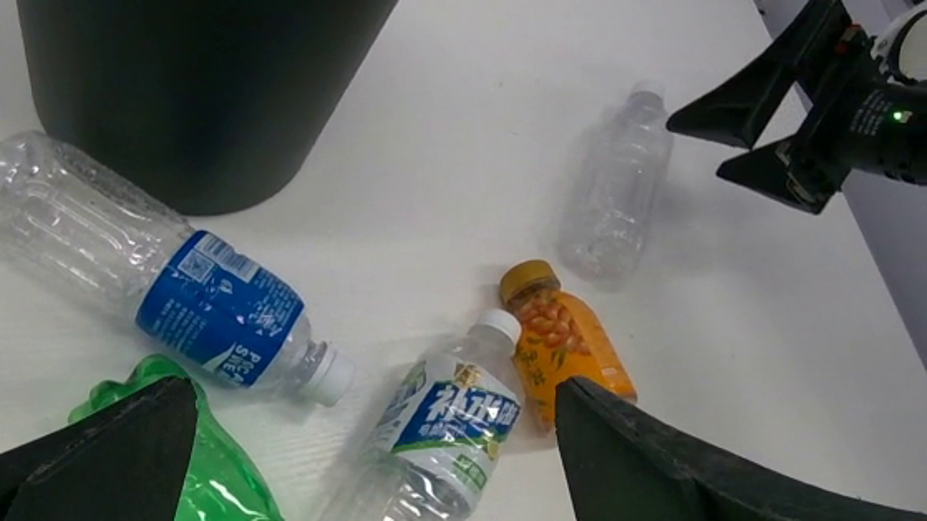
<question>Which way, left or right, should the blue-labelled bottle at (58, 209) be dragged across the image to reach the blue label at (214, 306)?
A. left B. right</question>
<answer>B</answer>
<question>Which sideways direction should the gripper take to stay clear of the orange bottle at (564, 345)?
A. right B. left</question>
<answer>B</answer>
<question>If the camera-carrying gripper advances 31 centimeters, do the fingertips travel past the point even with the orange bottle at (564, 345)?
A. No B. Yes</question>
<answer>B</answer>
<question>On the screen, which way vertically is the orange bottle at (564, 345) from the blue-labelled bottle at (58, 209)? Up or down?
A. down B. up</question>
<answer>A</answer>
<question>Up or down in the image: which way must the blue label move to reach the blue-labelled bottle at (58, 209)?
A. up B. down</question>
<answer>A</answer>
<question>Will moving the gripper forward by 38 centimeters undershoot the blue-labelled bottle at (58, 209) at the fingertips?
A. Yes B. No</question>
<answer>B</answer>
